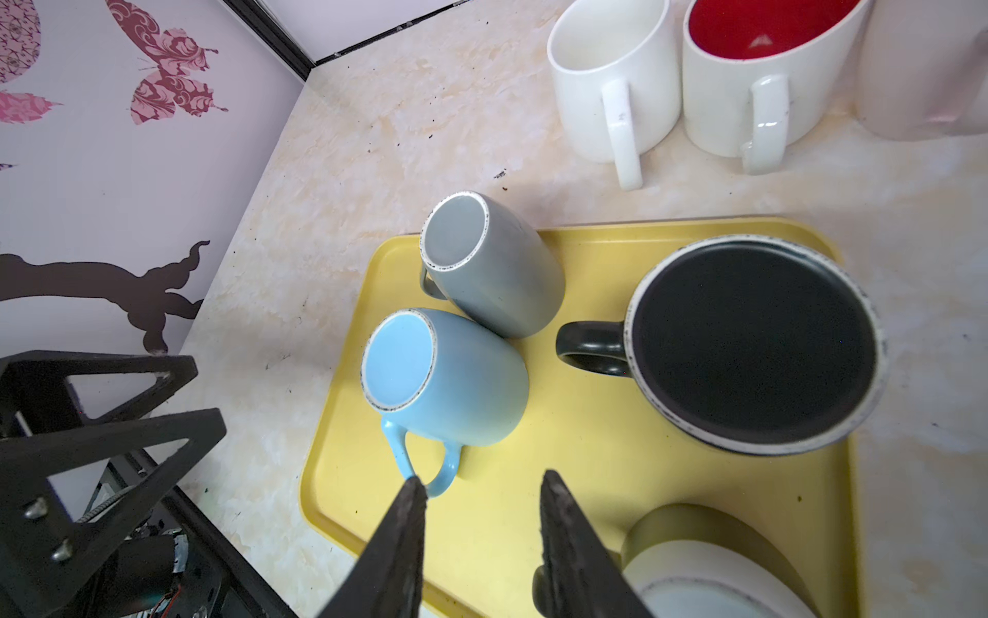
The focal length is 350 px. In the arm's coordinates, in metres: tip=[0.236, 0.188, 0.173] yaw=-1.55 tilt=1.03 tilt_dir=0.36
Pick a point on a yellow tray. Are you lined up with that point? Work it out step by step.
Yellow tray: at (629, 464)
Going straight down, the gripper lands at: (605, 492)
Error right in the image ≈ 0.017 m
Error up in the image ≈ 0.015 m
Image right, in the arm's axes = (cos(yaw), sin(yaw)) = (cos(-1.55), sin(-1.55)) = (0.021, -1.000)
Image up, in the arm's axes = (-sin(yaw), cos(yaw)) = (1.000, 0.021)
Move = error right * image right + error up * image up = 0.017 * (0.021, -1.000) + 0.015 * (1.000, 0.021) = (0.015, -0.017) m
Goal = tip + move = (0.236, 0.188) + (0.015, -0.017) = (0.251, 0.171) m
Distance to move = sqrt(0.015^2 + (-0.017)^2) = 0.023 m
Lined up (within 0.02 m)? 0.023 >= 0.02, so no
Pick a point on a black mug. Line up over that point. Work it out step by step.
Black mug: at (746, 342)
Going straight down, the gripper lands at: (605, 492)
Error right in the image ≈ 0.079 m
Error up in the image ≈ 0.048 m
Image right, in the arm's axes = (cos(yaw), sin(yaw)) = (cos(-1.55), sin(-1.55)) = (0.021, -1.000)
Image up, in the arm's axes = (-sin(yaw), cos(yaw)) = (1.000, 0.021)
Move = error right * image right + error up * image up = 0.079 * (0.021, -1.000) + 0.048 * (1.000, 0.021) = (0.050, -0.078) m
Goal = tip + move = (0.236, 0.188) + (0.050, -0.078) = (0.286, 0.110) m
Distance to move = sqrt(0.050^2 + (-0.078)^2) = 0.093 m
Lined up to begin with (within 0.02 m)? 0.093 >= 0.02, so no
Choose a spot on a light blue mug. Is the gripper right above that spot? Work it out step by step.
Light blue mug: at (444, 376)
Going straight down, the gripper lands at: (605, 492)
Error right in the image ≈ -0.060 m
Error up in the image ≈ 0.053 m
Image right, in the arm's axes = (cos(yaw), sin(yaw)) = (cos(-1.55), sin(-1.55)) = (0.021, -1.000)
Image up, in the arm's axes = (-sin(yaw), cos(yaw)) = (1.000, 0.021)
Move = error right * image right + error up * image up = -0.060 * (0.021, -1.000) + 0.053 * (1.000, 0.021) = (0.052, 0.061) m
Goal = tip + move = (0.236, 0.188) + (0.052, 0.061) = (0.288, 0.249) m
Distance to move = sqrt(0.052^2 + 0.061^2) = 0.080 m
Lined up (within 0.02 m)? 0.080 >= 0.02, so no
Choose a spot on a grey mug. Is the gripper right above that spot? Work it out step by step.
Grey mug: at (492, 269)
Going straight down, the gripper lands at: (605, 492)
Error right in the image ≈ -0.030 m
Error up in the image ≈ 0.112 m
Image right, in the arm's axes = (cos(yaw), sin(yaw)) = (cos(-1.55), sin(-1.55)) = (0.021, -1.000)
Image up, in the arm's axes = (-sin(yaw), cos(yaw)) = (1.000, 0.021)
Move = error right * image right + error up * image up = -0.030 * (0.021, -1.000) + 0.112 * (1.000, 0.021) = (0.111, 0.032) m
Goal = tip + move = (0.236, 0.188) + (0.111, 0.032) = (0.347, 0.220) m
Distance to move = sqrt(0.111^2 + 0.032^2) = 0.116 m
Lined up (within 0.02 m)? 0.116 >= 0.02, so no
